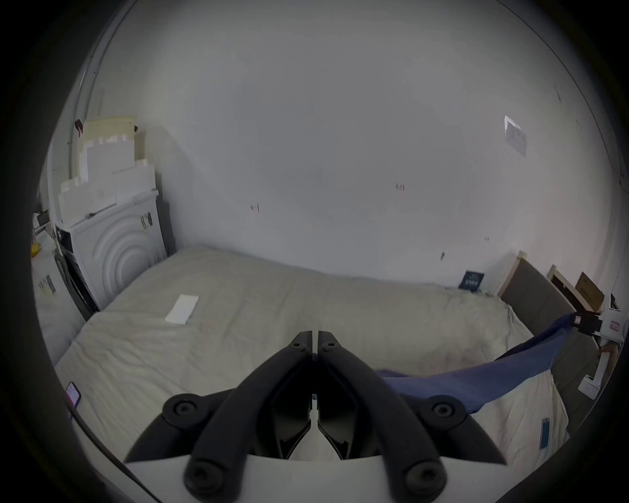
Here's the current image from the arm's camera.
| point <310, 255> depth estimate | 91.6 cm |
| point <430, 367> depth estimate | 44.1 cm |
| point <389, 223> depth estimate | 78.9 cm |
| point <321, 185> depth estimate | 75.9 cm |
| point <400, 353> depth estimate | 50.0 cm |
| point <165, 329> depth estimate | 43.3 cm |
